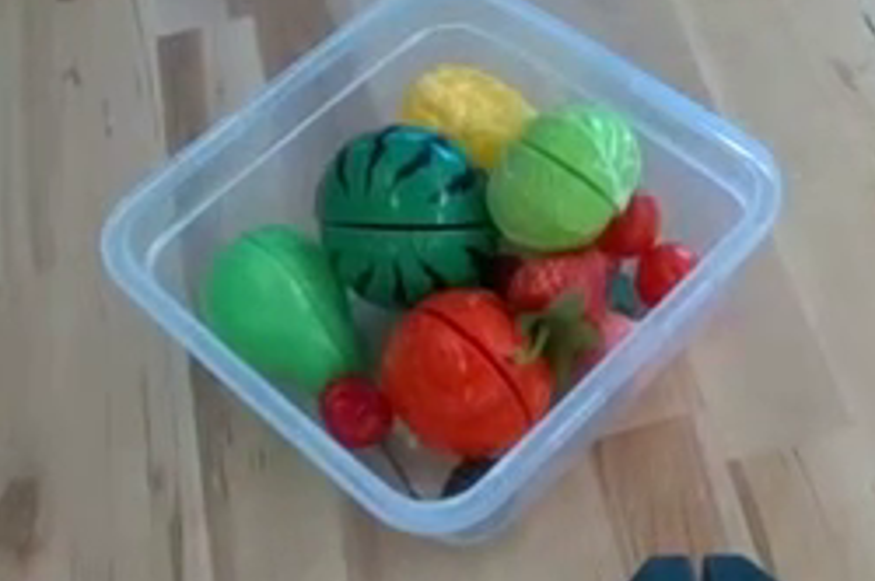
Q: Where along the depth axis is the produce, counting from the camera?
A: 371 millimeters
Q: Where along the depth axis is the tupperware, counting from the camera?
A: 396 millimeters
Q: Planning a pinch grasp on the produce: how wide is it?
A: 54 millimeters
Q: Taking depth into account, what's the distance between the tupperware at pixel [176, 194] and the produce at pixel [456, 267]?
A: 107 millimeters
